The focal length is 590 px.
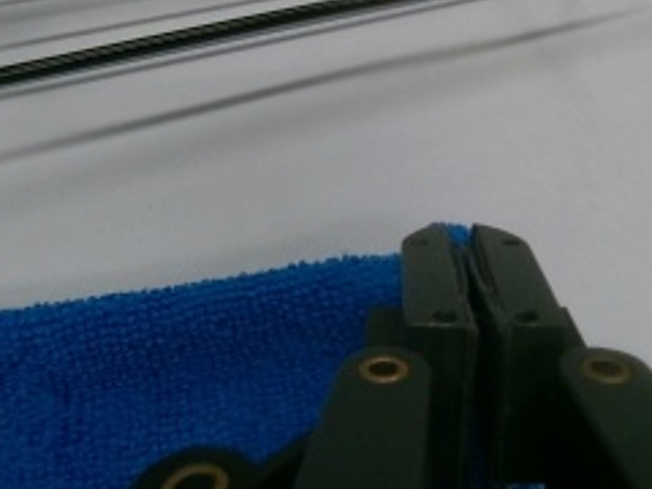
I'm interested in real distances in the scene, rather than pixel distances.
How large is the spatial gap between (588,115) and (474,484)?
129 mm

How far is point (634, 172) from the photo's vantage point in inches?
6.39

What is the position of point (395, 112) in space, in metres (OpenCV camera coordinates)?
(0.021, -0.038, 0.171)

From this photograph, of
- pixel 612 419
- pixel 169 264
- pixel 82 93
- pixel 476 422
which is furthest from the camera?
pixel 82 93

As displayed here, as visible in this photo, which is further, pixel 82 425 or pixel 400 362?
pixel 82 425

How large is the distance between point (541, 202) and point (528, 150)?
0.018 meters

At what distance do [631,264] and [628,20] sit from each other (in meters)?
0.098

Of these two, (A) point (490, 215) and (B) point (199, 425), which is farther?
(A) point (490, 215)

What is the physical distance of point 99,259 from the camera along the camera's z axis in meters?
0.148

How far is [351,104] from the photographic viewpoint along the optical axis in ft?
0.565

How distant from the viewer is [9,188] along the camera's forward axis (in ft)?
0.517

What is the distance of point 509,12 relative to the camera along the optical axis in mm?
193

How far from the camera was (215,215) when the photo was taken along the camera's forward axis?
15.4 cm

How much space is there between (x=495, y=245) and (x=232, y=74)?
0.364ft

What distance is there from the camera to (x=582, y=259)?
14.9cm

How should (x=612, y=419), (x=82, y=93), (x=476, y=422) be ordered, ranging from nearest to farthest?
(x=612, y=419), (x=476, y=422), (x=82, y=93)

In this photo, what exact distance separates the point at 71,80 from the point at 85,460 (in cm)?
11.5

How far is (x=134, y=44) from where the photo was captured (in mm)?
181

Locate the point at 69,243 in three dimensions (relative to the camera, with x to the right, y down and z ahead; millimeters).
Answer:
(-61, 0, 150)

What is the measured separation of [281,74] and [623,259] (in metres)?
0.111

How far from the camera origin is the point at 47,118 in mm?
168

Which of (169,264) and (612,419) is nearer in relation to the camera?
(612,419)

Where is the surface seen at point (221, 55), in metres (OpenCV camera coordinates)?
(-0.030, -0.056, 0.180)
